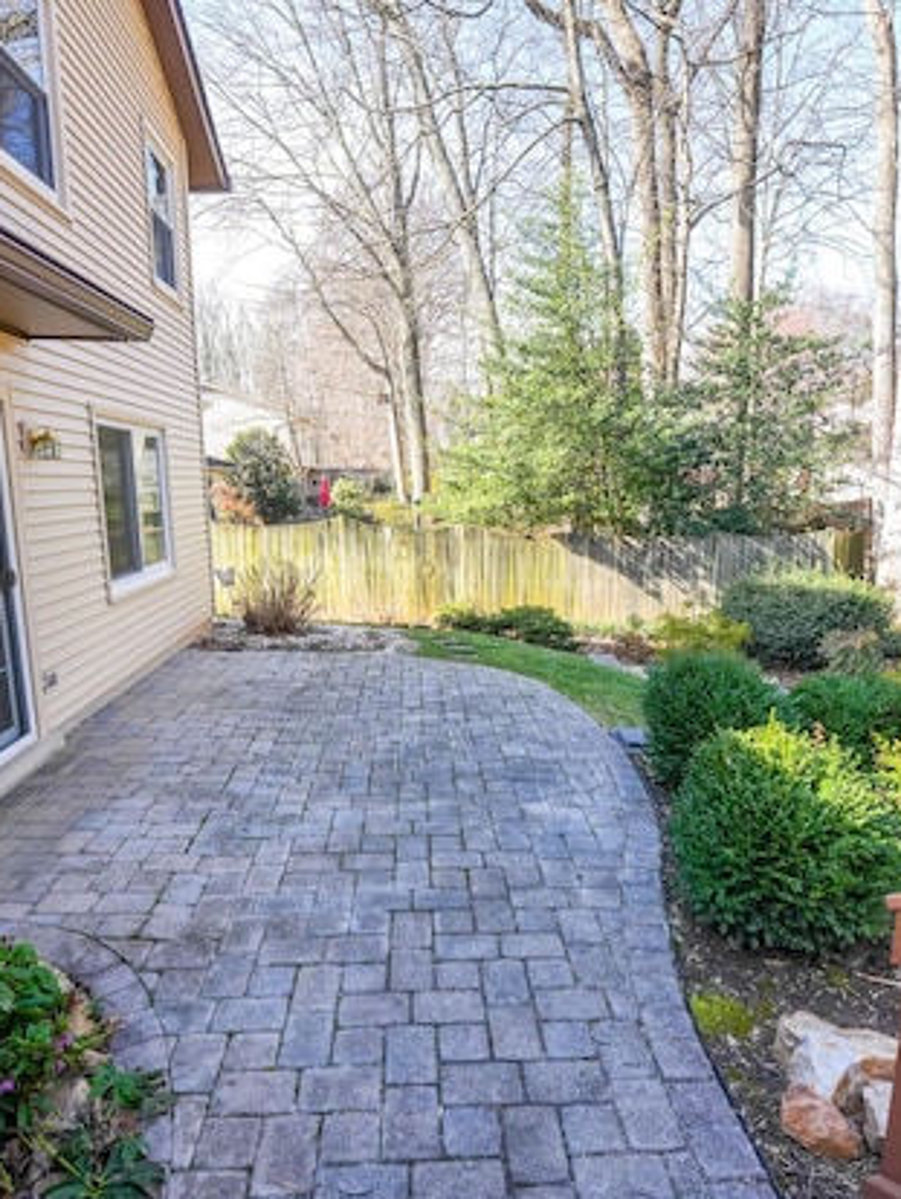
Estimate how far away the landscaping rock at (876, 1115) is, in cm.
233.6
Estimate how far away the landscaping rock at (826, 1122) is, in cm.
233.0
